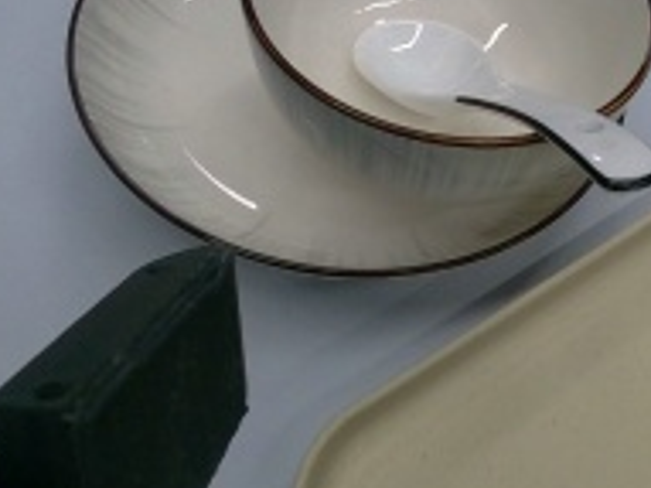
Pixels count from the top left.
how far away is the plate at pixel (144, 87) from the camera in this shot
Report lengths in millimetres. 250 millimetres
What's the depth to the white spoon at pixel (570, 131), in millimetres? 157 millimetres
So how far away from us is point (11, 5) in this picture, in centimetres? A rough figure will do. 29 centimetres
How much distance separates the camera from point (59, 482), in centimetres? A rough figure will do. 7 centimetres
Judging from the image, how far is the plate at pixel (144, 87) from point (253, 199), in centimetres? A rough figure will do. 5 centimetres
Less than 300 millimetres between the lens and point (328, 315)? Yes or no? Yes
